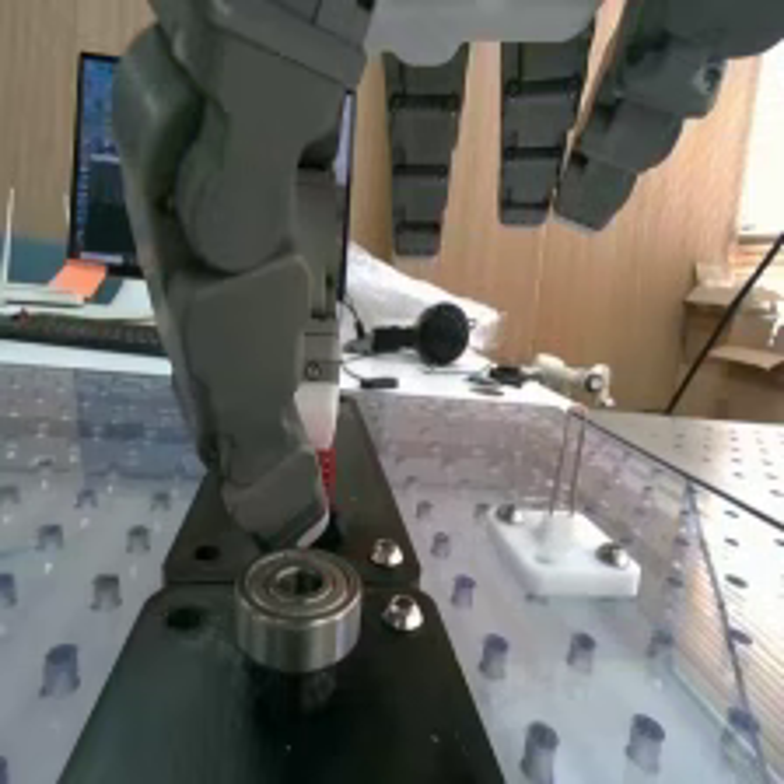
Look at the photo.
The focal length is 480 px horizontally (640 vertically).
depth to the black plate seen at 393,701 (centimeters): 9.1
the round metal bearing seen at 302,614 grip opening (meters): 0.022
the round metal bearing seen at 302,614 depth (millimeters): 83
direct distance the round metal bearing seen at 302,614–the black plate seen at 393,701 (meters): 0.023
